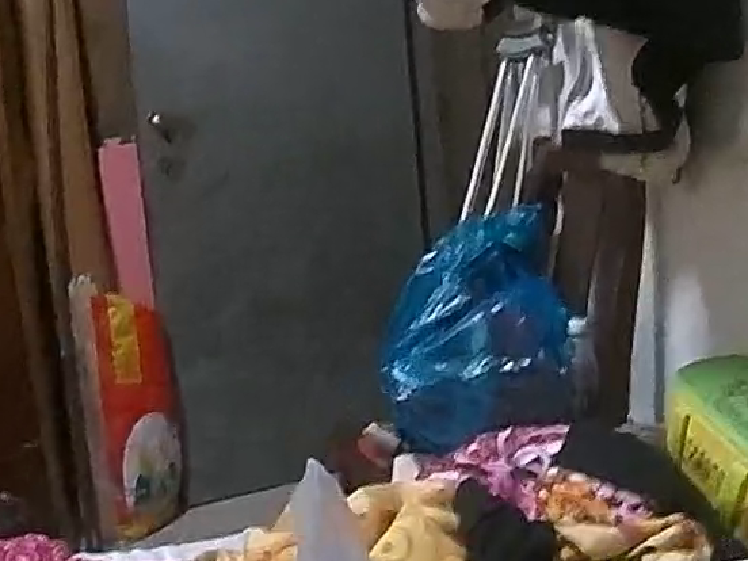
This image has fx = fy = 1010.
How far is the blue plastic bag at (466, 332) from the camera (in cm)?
164.7
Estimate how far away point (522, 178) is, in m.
1.839
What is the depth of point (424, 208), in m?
2.764
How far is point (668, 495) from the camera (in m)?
1.182
